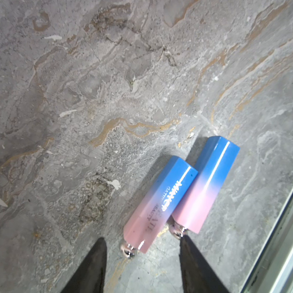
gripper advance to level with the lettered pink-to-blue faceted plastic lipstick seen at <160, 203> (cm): 2.7
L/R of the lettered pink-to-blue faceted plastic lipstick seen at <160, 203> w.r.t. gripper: right
